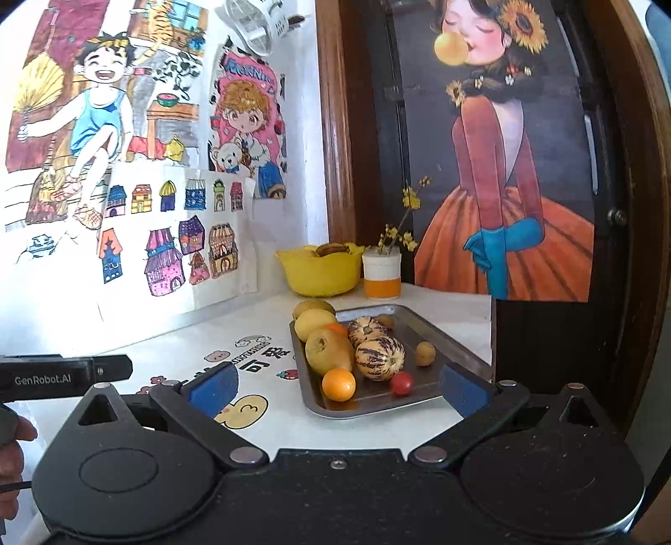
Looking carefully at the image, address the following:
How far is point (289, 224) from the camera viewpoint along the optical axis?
82.0 centimetres

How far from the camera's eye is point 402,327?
504mm

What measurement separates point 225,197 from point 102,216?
28.6 cm

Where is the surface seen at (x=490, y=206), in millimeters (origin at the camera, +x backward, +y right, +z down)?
(-842, 452, -246)

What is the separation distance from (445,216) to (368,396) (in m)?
0.741

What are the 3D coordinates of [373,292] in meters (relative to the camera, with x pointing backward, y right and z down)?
(-0.683, 0.074, 0.008)

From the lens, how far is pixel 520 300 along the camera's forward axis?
86.4 centimetres

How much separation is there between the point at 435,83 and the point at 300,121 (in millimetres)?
451

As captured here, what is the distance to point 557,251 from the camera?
77.6cm

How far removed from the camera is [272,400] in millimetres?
325

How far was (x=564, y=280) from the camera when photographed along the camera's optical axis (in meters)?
0.784

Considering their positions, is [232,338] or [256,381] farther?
[232,338]

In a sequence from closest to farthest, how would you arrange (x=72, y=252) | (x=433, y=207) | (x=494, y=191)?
(x=72, y=252), (x=494, y=191), (x=433, y=207)

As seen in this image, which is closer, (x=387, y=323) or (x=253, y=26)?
(x=387, y=323)

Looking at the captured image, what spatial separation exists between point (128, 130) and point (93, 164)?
0.099 meters

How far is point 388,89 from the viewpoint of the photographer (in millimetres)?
877

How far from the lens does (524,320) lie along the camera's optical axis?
2.851ft

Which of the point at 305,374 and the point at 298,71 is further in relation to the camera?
the point at 298,71

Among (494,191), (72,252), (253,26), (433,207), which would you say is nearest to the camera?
(72,252)

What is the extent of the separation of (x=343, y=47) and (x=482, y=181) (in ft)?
2.109

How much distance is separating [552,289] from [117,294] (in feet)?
3.583

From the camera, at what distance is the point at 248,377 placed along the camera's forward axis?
374 mm

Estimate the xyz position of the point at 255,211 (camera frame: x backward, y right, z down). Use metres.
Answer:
(-0.712, -0.201, -0.183)
